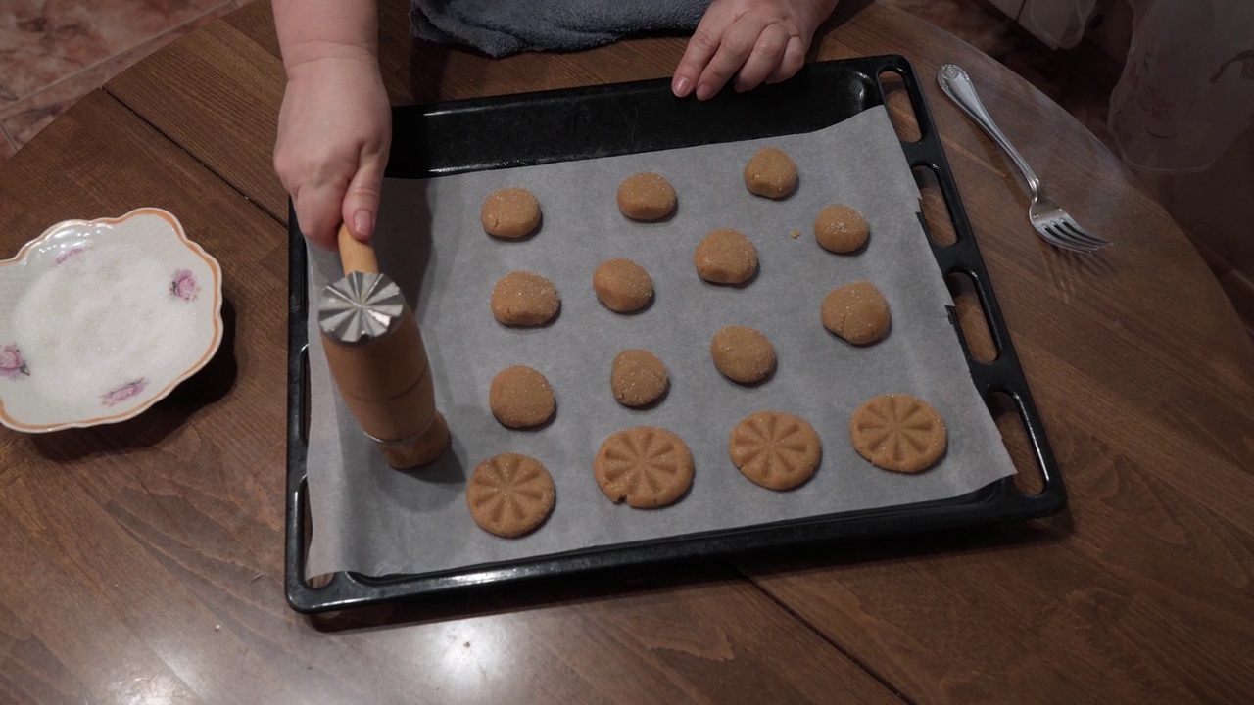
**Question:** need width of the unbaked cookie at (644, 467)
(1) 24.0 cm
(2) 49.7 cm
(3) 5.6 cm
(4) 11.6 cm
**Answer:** 3

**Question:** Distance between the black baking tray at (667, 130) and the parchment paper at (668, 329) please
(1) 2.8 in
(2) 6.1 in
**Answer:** 2

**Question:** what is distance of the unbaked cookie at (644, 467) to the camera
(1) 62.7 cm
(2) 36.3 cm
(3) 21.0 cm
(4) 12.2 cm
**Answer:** 1

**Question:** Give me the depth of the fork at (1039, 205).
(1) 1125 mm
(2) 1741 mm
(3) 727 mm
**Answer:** 3

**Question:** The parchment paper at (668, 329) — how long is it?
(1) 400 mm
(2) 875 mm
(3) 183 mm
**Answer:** 1

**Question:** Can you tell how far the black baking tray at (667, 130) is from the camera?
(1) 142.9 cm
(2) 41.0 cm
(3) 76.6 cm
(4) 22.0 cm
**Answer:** 3

